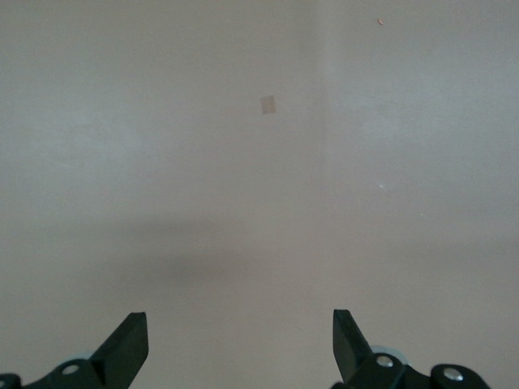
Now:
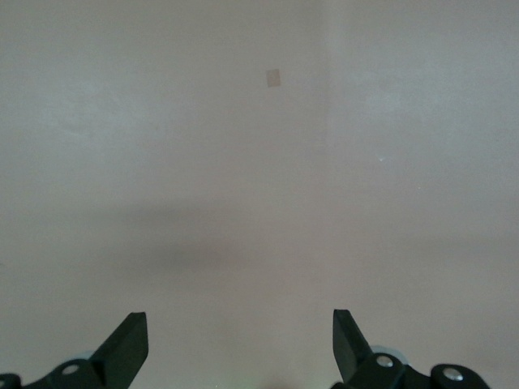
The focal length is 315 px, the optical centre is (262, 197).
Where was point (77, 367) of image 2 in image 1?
on the gripper
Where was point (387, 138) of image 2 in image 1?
[386, 164]
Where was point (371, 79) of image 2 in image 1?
[368, 105]
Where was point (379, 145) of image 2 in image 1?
[378, 171]
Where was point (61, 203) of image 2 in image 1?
[51, 235]
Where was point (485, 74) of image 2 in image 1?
[484, 98]
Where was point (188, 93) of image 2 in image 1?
[181, 121]
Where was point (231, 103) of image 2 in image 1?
[225, 131]
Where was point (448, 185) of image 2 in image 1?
[452, 211]
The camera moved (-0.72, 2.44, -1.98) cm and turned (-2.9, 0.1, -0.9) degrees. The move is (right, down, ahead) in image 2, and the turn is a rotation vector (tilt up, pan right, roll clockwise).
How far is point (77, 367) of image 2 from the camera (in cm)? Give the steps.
In image 1: it moves with the camera, so can't triangulate
Depth ≈ 10.5 cm
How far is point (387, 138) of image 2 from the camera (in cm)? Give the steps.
In image 1: (386, 164)
Lens distortion: small
Corrected for the turn = (386, 164) rotated by (2.9, -0.1, 0.9) degrees = (387, 150)
Shift in y = 150 - 138 = 12 px
Pixels from centre = 150 - 197 = -47 px
Depth = (focal length · move down - pixels from centre · move ahead) / shift = (315 · 2.44 - (-47) · (-1.98)) / 12 = (768.6 - 93.06) / 12 = 675.54 / 12 = 56.3 cm
